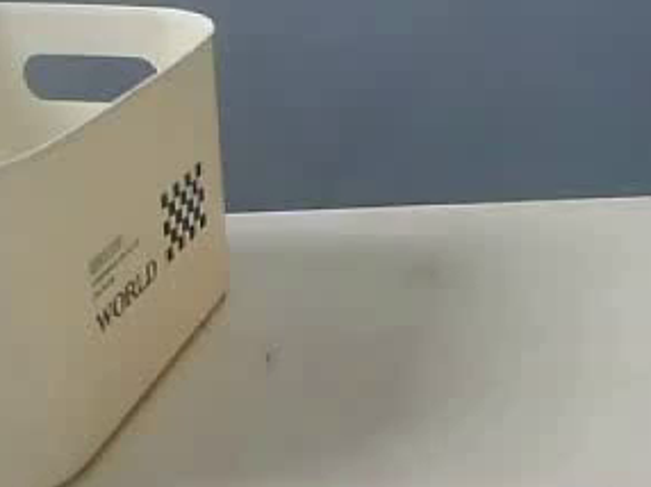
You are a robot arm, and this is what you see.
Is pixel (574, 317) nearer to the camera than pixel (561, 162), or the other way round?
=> pixel (574, 317)
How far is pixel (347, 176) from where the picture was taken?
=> 98.2 centimeters
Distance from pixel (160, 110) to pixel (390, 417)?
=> 16.5 centimeters
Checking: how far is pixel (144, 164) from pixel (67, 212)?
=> 6.2 centimeters
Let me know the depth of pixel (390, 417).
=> 49.1 centimeters
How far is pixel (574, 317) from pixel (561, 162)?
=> 43.1 centimeters
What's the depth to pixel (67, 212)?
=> 43.3 centimeters
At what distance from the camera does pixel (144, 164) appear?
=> 48.8 centimeters
